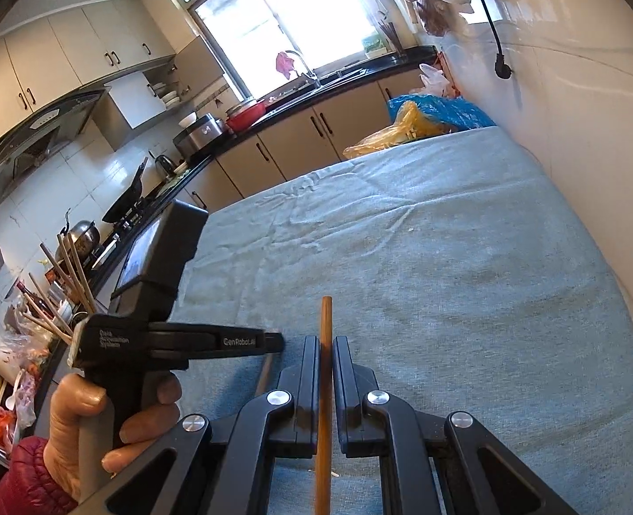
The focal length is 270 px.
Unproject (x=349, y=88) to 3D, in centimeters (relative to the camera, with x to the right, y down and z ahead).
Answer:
(16.0, -84.7, 116.1)

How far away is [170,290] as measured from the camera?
0.449 feet

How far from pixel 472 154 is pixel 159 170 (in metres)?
2.034

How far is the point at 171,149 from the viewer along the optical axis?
6.200 feet

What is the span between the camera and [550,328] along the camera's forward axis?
136mm

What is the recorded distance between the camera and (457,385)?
150mm

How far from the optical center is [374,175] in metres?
0.416

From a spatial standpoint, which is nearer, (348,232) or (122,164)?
(348,232)

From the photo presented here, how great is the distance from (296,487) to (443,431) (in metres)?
0.148

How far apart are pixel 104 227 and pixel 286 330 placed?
169.4cm

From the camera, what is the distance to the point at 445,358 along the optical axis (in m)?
0.169

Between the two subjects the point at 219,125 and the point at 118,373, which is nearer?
the point at 118,373

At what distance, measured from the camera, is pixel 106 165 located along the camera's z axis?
1.354 meters

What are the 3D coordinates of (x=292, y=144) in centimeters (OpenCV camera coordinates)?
(-14.0, -64.5, 145.7)

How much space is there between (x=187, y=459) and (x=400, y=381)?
0.162 m

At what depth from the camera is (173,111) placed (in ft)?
5.842

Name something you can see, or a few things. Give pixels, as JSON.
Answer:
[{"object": "tiled wall", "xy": [591, 122]}]

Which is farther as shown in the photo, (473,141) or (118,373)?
(473,141)
